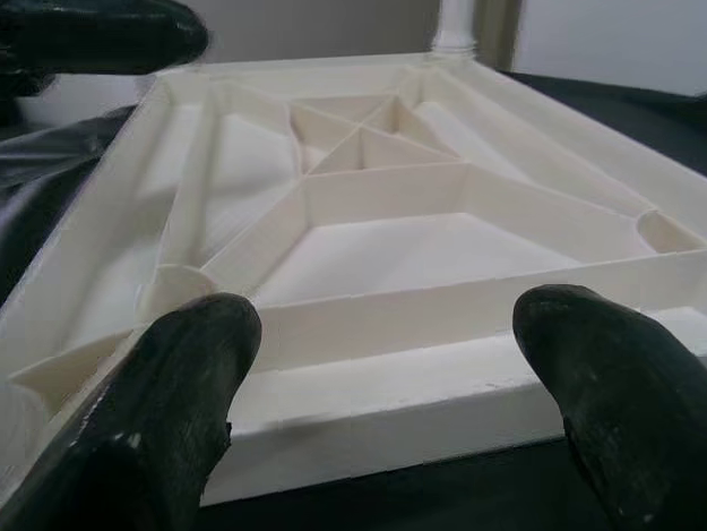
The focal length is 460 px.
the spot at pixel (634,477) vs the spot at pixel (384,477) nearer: spot at pixel (634,477)
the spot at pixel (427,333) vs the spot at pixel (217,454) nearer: spot at pixel (217,454)
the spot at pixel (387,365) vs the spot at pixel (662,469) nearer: spot at pixel (662,469)
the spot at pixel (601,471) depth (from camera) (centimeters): 7
